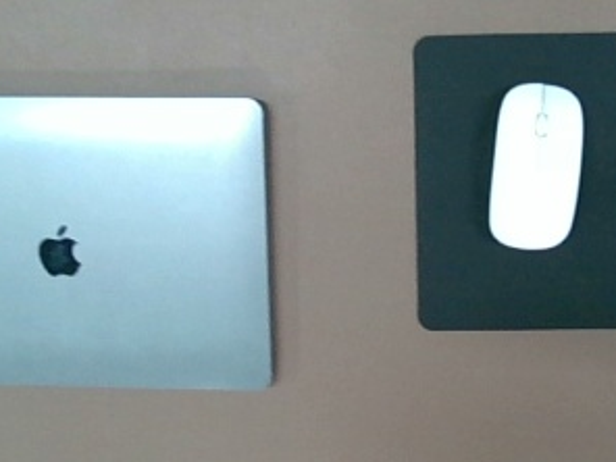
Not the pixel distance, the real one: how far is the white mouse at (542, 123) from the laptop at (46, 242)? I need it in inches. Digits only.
14.1
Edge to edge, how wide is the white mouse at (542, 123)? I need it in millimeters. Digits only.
57
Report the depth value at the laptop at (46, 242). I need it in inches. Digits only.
22.6
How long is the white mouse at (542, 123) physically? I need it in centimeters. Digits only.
11.0
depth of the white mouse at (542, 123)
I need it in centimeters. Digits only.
53.3
